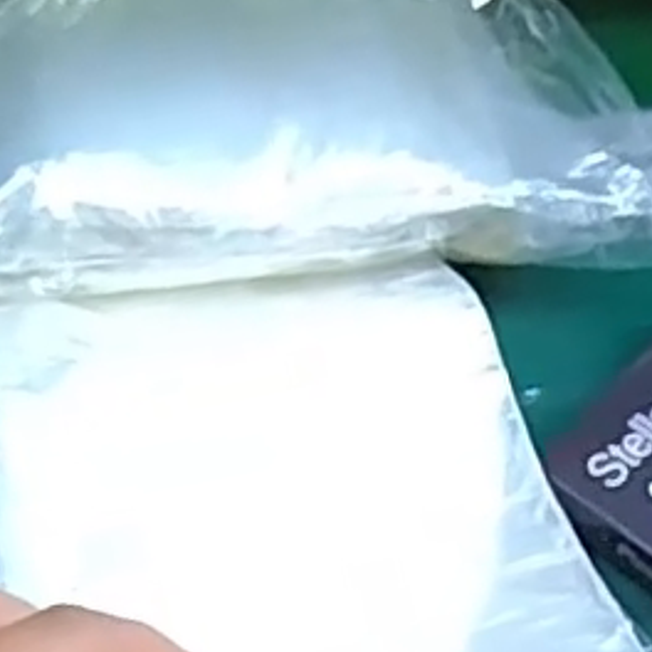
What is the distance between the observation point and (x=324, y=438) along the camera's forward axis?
12.25 inches

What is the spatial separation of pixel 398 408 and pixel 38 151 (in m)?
0.10

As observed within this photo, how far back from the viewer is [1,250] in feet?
1.00

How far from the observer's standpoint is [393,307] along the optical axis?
32.9 cm

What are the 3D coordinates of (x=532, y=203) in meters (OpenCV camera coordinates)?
(0.049, -0.029, 0.329)

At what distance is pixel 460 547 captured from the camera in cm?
29.5

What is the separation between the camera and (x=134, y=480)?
29.7 centimetres

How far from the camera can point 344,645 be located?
278mm

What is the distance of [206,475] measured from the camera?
0.990 ft

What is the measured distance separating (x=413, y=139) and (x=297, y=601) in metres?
0.11

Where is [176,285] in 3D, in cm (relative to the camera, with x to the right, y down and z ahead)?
(-3.5, -0.9, 32.3)

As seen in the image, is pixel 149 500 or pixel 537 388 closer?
pixel 149 500

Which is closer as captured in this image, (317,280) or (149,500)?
(149,500)

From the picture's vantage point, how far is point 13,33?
0.34 metres

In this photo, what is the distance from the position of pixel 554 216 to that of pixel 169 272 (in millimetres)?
93

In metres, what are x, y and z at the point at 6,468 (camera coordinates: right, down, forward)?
(-0.067, 0.030, 0.290)

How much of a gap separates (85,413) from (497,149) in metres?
0.12

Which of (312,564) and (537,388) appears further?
(537,388)

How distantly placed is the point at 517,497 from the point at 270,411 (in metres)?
0.06

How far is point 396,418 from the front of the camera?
1.033 ft

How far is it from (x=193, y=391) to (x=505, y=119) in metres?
0.10
